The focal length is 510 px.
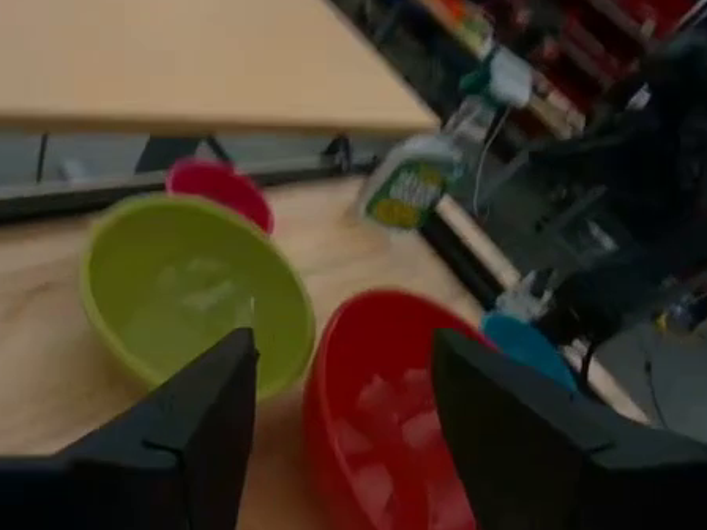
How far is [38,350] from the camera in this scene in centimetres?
35.0

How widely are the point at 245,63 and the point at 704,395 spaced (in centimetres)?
385.0

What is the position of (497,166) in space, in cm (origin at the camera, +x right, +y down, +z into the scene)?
(104.7, -72.6, 386.3)

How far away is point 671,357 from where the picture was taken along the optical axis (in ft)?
11.85

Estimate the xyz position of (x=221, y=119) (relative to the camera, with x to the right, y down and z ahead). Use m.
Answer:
(-0.164, -0.181, 0.620)

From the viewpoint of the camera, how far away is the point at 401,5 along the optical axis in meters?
3.03

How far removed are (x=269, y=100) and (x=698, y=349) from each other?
169.56 inches

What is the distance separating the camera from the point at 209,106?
24.30 inches

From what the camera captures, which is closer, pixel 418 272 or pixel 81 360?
pixel 81 360

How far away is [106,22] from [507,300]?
0.67 metres

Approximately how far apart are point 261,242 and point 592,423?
0.40 metres

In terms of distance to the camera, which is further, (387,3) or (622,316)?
(387,3)

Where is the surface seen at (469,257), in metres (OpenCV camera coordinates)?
(0.180, -0.011, 0.829)

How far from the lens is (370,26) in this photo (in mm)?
3434

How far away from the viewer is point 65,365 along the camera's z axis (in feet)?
1.17

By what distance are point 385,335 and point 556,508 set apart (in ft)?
1.35

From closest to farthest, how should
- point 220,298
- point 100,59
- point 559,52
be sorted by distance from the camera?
point 220,298, point 100,59, point 559,52

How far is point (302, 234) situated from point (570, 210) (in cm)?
339.8

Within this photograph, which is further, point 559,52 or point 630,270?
point 559,52

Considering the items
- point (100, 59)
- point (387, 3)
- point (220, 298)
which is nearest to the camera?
point (220, 298)

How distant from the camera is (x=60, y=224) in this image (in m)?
0.43

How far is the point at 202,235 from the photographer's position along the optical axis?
1.445 ft

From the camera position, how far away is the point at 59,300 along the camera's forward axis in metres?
0.38
